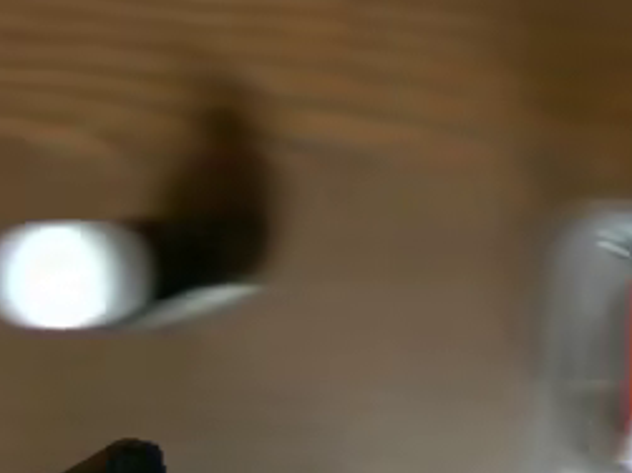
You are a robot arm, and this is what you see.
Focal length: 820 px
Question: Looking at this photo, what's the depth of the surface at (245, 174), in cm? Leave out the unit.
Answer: 34.8

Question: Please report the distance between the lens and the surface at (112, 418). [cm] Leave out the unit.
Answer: 36.0

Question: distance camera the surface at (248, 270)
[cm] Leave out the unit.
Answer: 34.7

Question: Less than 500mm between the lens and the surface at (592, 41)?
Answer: yes

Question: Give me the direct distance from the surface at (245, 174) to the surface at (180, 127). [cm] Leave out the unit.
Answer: 3.4

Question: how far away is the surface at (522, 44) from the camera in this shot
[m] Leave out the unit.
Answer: 0.320

